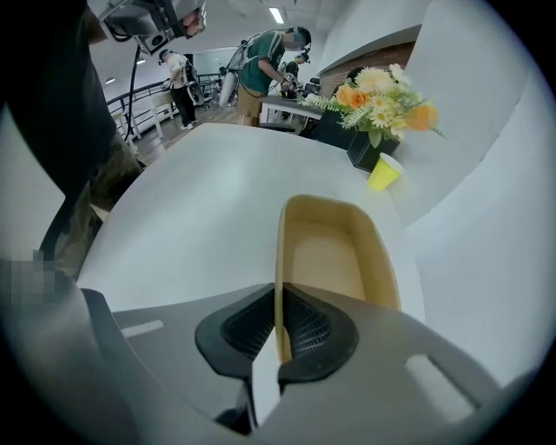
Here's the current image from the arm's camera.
- the point at (186,185) camera depth: 210 mm
- camera range to the container @ (334,253): 153 mm
- the point at (336,276) or the small yellow cup @ (382,173) in front: The point at (336,276)
- the point at (187,241) range from camera: 160 mm
- Distance (the container @ (334,253), the point at (385,208)): 231 mm
- lens-to-point at (252,156) distance: 285 mm
- which nearer the point at (367,265) vs the point at (385,208): The point at (367,265)
